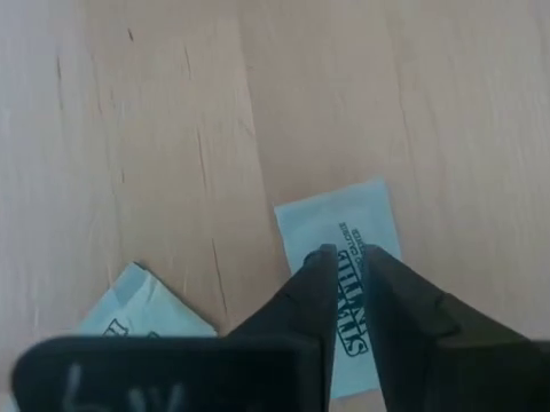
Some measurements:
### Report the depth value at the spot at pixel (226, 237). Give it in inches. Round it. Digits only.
5

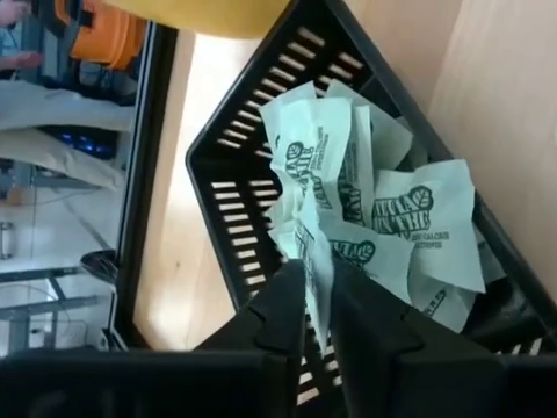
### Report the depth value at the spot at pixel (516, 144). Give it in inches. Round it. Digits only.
5

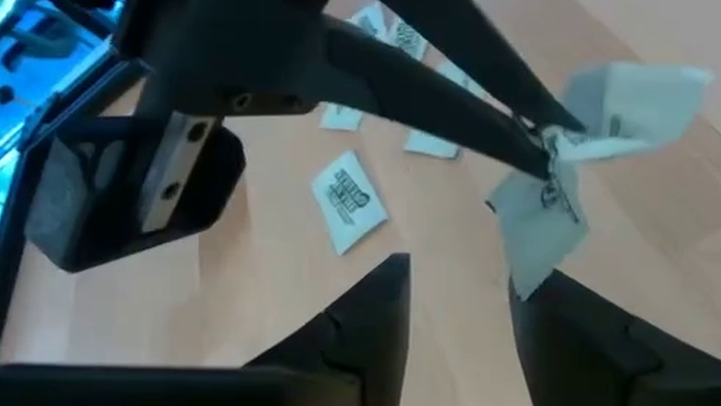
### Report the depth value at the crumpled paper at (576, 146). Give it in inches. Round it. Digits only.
3

